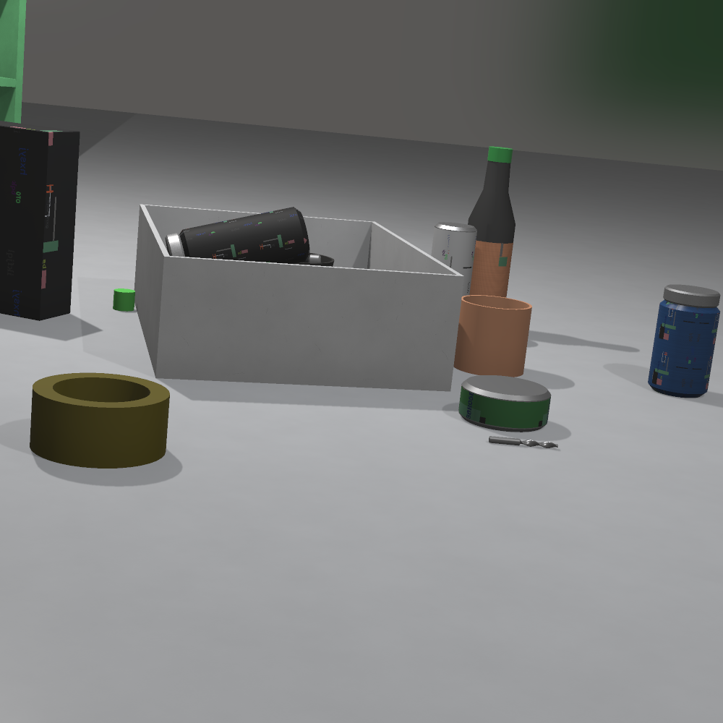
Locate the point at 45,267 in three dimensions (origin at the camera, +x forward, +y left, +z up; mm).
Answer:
(1502, 353, 104)

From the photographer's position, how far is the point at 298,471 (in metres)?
1.07

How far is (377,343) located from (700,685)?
0.65 metres

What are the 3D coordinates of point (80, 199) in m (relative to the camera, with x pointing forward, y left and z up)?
(2.622, 0.547, 0.315)

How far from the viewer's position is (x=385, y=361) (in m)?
1.36

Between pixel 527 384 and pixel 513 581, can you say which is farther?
pixel 527 384

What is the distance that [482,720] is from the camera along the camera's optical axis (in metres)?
0.69

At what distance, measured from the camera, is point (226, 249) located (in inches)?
57.14

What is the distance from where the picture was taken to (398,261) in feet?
5.20

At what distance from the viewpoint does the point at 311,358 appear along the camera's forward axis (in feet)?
4.39

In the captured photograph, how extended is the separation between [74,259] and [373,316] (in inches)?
29.15

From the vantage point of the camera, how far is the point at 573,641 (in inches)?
31.32

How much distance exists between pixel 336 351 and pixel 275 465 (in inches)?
11.39

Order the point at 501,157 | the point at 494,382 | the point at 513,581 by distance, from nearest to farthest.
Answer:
1. the point at 513,581
2. the point at 494,382
3. the point at 501,157

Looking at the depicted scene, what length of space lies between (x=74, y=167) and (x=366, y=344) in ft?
1.39

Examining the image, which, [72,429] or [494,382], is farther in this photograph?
[494,382]

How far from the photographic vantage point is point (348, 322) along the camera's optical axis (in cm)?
133.8
